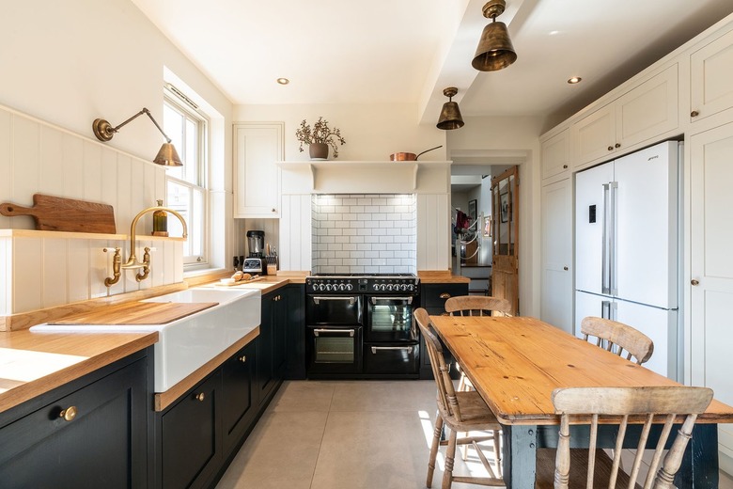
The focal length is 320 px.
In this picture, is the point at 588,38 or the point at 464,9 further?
the point at 588,38

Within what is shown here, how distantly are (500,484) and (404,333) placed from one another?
1.63 meters

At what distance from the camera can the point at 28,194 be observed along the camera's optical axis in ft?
4.44

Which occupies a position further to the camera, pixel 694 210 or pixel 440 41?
pixel 440 41

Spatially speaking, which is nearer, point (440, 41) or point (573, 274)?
point (440, 41)

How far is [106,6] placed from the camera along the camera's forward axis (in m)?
1.78

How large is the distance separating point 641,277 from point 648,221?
0.40 meters

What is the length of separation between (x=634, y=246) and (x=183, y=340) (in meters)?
2.90

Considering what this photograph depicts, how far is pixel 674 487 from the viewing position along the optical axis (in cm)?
105

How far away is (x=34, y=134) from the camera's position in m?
1.38

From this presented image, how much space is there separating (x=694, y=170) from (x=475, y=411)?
1948mm

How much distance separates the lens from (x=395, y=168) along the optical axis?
10.9 ft

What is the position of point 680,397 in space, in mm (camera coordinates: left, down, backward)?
(-767, 372, -791)

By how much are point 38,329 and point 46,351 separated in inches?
15.1

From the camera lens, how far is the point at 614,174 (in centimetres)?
257

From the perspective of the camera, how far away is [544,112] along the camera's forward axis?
358cm

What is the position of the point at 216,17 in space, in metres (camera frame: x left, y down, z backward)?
(0.98, -1.48, -2.11)

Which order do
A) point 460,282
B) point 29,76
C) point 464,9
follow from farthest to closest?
point 460,282, point 464,9, point 29,76

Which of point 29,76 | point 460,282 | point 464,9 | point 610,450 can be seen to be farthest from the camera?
point 460,282

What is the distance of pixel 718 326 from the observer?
5.90 ft

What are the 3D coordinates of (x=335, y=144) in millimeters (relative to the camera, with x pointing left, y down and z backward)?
(329, -1047, -3391)

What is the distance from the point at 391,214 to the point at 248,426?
2.31 m

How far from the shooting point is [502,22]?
5.44 feet
